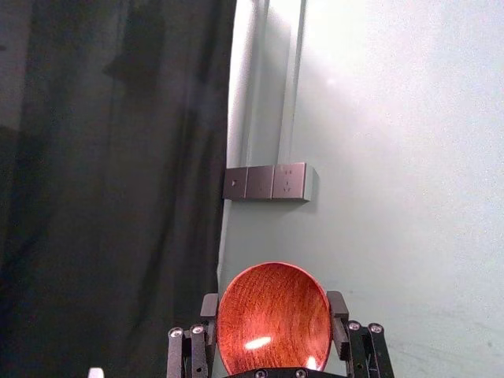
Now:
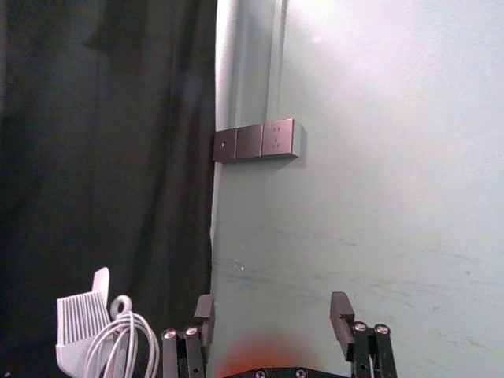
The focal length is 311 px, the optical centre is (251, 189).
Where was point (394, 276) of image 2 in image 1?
[407, 338]
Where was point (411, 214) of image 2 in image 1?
[427, 273]
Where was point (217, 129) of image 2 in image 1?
[228, 166]
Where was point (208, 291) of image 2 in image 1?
hidden
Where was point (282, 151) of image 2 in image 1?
[293, 195]
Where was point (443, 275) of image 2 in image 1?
[462, 343]
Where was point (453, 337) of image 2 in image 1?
out of view
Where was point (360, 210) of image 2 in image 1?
[372, 263]
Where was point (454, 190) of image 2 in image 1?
[473, 252]
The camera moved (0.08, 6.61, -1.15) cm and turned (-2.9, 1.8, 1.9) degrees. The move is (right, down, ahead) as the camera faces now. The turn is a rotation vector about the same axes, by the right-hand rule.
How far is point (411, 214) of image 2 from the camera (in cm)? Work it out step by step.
In image 1: (427, 273)
Lens distortion: small
With the camera's turn undone = (427, 273) rotated by (2.9, -1.8, -1.9) degrees = (415, 250)
Disparity in y = 250 - 214 = 36 px
Pixels from centre = 250 - 189 = 61 px
Depth = (focal length * move down - pixels from centre * move ahead) / disparity = (311 * 6.61 - 61 * (-1.15)) / 36 = (2055.71 - (-70.15)) / 36 = 2125.86 / 36 = 59.1 cm
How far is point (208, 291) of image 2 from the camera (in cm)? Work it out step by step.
In image 1: hidden, so can't triangulate
Depth: about 85.9 cm
